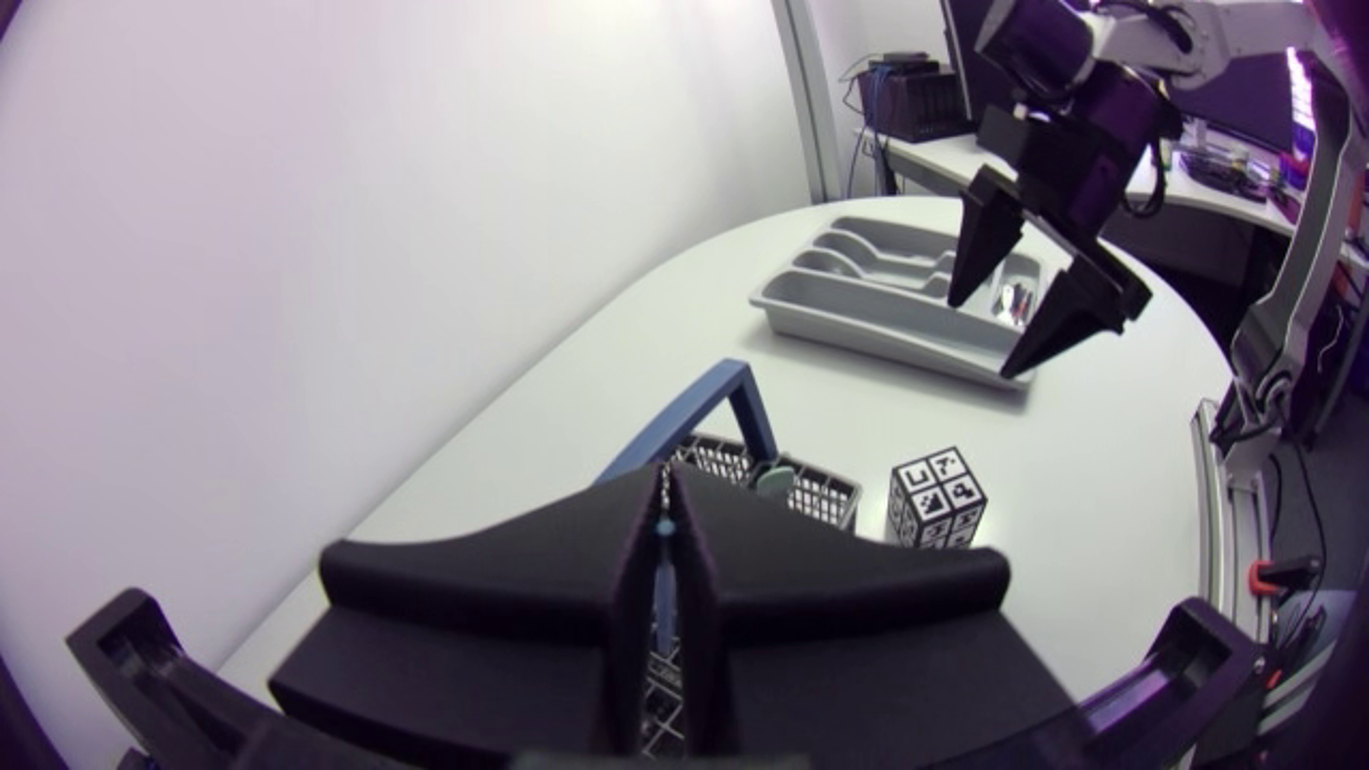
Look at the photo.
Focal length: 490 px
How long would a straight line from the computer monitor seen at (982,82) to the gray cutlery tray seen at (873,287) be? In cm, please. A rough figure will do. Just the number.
86

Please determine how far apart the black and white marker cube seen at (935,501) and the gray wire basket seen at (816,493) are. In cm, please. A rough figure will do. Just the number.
10

